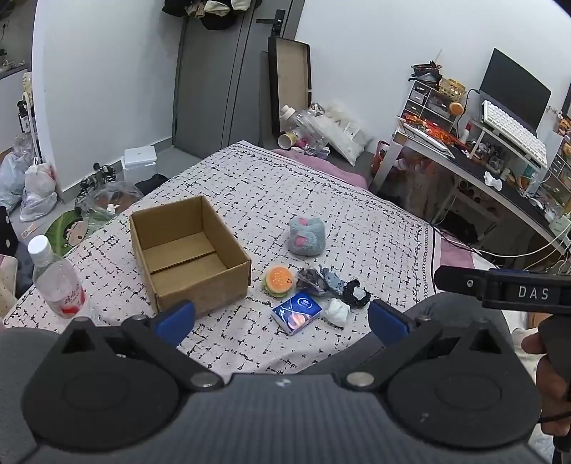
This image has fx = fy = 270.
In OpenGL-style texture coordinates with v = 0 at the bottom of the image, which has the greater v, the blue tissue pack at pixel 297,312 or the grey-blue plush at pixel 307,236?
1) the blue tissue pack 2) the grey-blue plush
2)
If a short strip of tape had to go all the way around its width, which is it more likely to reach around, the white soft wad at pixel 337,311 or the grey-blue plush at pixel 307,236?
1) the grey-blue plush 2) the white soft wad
2)
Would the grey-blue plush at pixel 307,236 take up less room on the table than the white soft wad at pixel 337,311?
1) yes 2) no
2)
